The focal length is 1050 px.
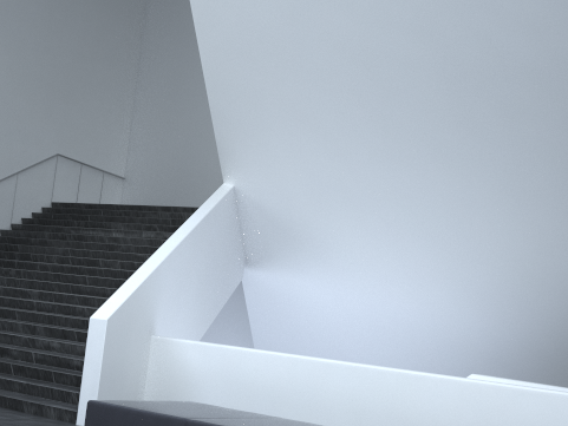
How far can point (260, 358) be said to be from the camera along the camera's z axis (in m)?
13.0

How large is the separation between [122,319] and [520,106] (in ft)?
17.8

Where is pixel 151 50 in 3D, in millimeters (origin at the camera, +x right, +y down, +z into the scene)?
(-3417, -4208, 26833)

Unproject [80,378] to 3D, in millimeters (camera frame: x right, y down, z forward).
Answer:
(-2582, 2101, 13212)

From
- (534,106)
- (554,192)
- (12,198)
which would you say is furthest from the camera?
(12,198)

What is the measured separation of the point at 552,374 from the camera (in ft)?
52.6

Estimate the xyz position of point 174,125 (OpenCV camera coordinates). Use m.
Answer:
(-2.75, -2.18, 26.01)

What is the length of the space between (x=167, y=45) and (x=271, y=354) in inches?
597

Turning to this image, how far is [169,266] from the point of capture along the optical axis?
575 inches

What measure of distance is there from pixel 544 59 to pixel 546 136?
1158mm

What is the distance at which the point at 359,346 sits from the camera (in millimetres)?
19205

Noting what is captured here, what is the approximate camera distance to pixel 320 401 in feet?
40.8

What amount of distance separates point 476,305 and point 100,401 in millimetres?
8069

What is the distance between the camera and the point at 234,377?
519 inches

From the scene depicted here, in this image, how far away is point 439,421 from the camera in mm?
11563

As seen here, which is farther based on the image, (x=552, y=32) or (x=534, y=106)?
(x=534, y=106)

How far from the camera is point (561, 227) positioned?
1362 cm

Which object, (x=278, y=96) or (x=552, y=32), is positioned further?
(x=278, y=96)

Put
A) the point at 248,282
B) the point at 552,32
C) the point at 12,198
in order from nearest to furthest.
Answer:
1. the point at 552,32
2. the point at 248,282
3. the point at 12,198

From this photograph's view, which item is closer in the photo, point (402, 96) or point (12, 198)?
point (402, 96)

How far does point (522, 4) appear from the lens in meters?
11.5

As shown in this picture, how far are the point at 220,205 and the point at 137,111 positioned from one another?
10268 mm

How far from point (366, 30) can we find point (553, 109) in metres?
2.55
